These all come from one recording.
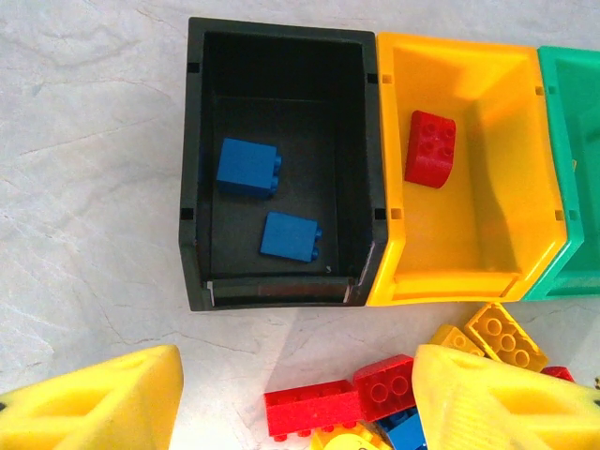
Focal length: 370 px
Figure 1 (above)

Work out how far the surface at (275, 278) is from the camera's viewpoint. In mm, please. 242
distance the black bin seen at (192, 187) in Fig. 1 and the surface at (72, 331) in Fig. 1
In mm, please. 146
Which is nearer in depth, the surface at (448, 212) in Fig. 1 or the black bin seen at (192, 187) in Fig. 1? black bin seen at (192, 187) in Fig. 1
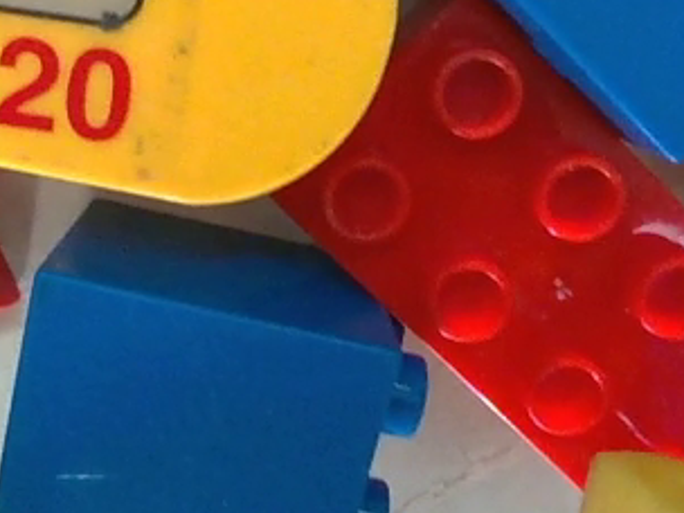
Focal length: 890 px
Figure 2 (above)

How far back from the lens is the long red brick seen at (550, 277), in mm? 102
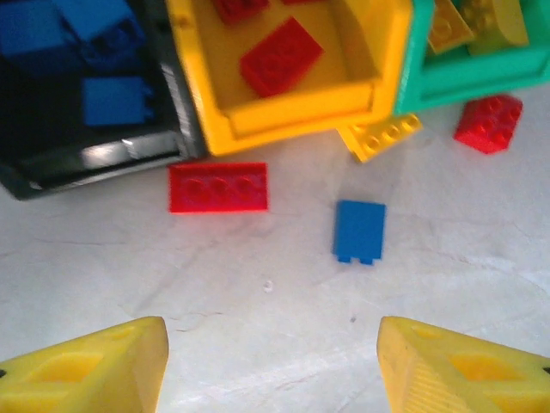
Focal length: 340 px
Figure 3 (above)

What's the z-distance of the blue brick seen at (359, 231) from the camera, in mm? 229
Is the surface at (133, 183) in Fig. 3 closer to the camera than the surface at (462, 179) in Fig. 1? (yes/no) Yes.
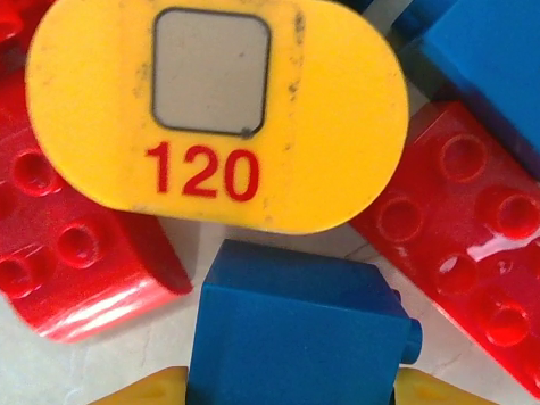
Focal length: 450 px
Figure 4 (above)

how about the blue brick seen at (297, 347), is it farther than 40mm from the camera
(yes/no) Yes.
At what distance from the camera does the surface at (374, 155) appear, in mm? 74
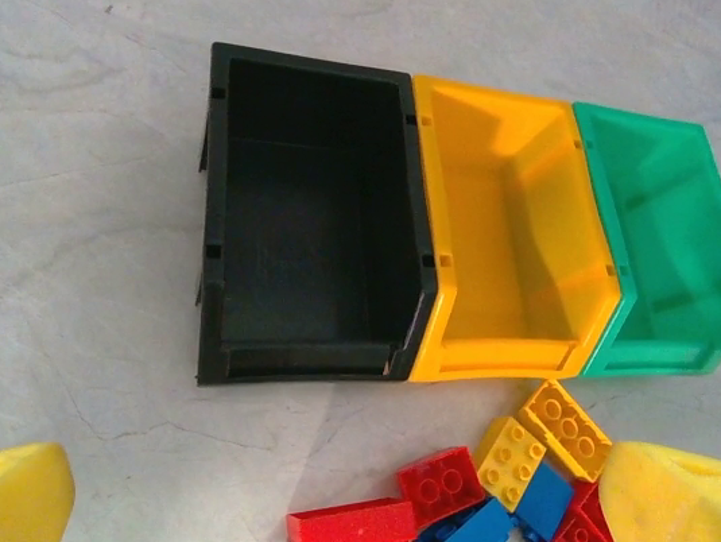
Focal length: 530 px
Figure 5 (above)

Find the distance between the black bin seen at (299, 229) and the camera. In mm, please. 350
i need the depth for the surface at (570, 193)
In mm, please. 351
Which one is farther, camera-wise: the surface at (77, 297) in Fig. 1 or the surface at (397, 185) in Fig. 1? surface at (77, 297) in Fig. 1
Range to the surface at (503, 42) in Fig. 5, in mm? 485
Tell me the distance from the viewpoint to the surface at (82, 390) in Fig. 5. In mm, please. 276
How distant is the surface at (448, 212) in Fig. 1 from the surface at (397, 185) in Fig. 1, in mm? 109
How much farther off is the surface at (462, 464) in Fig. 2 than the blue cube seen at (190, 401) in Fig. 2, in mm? 39
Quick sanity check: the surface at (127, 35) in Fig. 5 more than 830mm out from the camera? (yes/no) No.
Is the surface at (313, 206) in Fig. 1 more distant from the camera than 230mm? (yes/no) Yes.
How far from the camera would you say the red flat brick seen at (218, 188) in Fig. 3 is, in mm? 219
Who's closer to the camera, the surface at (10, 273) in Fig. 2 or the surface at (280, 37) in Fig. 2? surface at (280, 37) in Fig. 2
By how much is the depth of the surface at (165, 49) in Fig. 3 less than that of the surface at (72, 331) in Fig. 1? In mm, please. 93
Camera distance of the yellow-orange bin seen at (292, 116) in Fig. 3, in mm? 206
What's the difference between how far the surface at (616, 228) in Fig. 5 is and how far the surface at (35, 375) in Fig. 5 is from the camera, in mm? 70
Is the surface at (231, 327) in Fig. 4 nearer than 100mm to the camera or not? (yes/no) Yes.
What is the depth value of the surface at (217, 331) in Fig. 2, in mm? 91
